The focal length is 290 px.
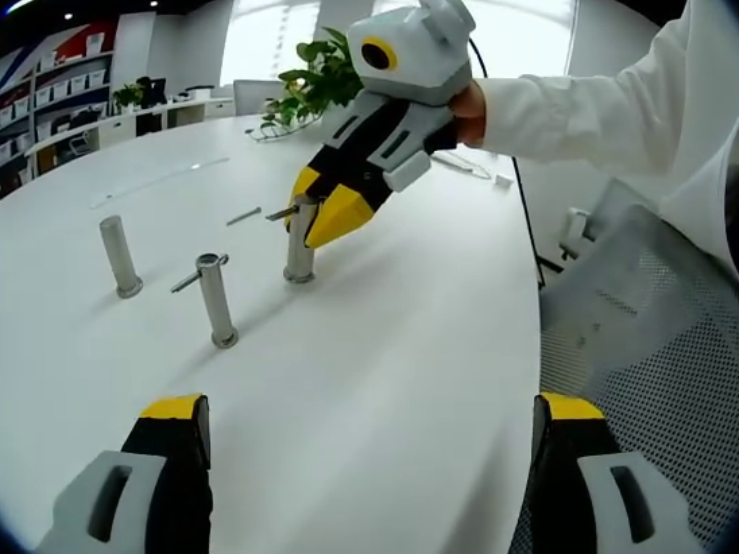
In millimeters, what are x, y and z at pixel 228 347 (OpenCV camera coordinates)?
(-91, 45, 165)

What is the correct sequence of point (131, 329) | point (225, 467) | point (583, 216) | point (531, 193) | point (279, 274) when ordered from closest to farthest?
point (225, 467) < point (131, 329) < point (279, 274) < point (583, 216) < point (531, 193)

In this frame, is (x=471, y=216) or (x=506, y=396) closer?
(x=506, y=396)

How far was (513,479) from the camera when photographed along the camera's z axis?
12.3 cm

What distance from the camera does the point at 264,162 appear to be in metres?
0.485

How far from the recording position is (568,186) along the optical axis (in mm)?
1772

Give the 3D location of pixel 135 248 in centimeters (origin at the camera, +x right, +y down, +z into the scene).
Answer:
(-23.9, -2.9, 21.9)

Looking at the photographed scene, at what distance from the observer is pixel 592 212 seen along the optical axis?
1.470 meters

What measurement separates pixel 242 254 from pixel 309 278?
0.243ft

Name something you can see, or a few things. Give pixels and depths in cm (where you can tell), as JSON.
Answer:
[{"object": "mesh office chair", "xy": [672, 352]}, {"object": "potted plant", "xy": [314, 88], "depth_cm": 66.2}]

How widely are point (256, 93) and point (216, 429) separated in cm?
174.3

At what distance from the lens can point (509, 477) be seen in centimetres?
12.4

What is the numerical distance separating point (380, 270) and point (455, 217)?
20.9cm

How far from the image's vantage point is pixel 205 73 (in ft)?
9.533

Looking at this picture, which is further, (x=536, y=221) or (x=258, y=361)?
(x=536, y=221)

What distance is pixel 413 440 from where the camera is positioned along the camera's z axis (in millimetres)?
141

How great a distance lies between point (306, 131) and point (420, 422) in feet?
2.968

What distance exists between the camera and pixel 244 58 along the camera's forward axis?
2.581 metres
